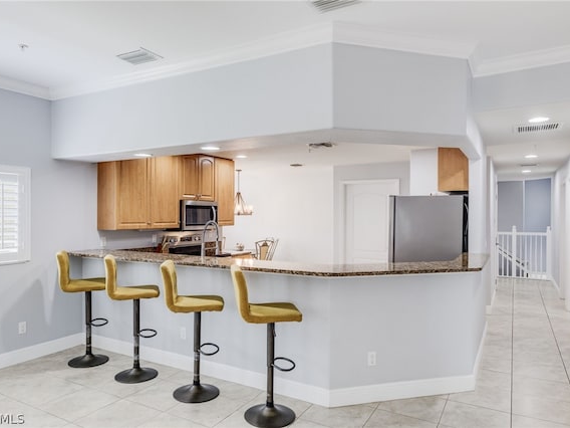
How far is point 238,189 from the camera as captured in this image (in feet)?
29.7

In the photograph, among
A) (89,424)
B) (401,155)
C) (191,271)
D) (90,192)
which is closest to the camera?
(89,424)

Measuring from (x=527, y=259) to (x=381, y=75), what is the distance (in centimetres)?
935

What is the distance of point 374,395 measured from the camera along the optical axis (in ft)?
10.3

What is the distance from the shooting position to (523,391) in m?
3.39

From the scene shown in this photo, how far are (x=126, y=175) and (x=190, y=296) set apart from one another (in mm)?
1950

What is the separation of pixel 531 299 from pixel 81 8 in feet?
24.8

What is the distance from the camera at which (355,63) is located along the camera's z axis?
2.84 metres

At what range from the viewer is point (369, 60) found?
9.42 ft

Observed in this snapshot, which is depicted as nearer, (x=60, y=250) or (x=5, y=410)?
(x=5, y=410)

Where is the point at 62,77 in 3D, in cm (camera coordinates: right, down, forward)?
(-210, -129, 381)

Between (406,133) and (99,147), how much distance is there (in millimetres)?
2840

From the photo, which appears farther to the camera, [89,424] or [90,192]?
[90,192]

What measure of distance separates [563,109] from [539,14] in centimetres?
115

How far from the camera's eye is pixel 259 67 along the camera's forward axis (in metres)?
3.08

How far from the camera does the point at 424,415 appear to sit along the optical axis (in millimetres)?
2933

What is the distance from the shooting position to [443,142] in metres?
3.27

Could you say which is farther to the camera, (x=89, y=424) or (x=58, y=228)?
(x=58, y=228)

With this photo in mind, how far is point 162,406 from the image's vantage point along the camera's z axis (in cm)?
305

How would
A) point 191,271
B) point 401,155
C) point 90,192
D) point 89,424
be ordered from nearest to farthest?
point 89,424 < point 191,271 < point 90,192 < point 401,155

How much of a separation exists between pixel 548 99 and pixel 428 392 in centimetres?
246

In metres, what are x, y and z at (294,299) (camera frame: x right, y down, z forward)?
(0.07, 0.68, 3.23)

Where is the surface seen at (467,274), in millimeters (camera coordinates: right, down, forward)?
(1483, 495, 3376)
